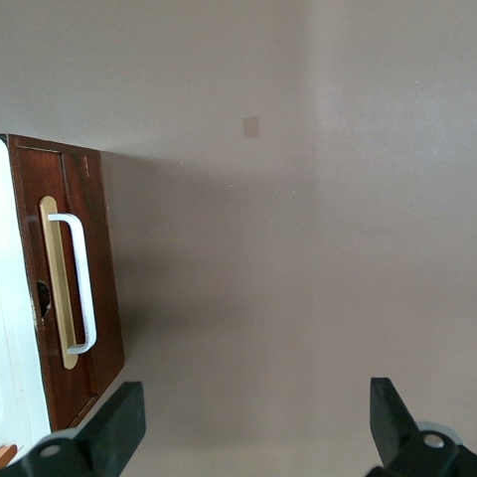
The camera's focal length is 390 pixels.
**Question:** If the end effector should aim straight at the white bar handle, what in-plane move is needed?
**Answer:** 227mm left / 30mm up

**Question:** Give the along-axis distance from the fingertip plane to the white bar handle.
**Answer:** 287mm

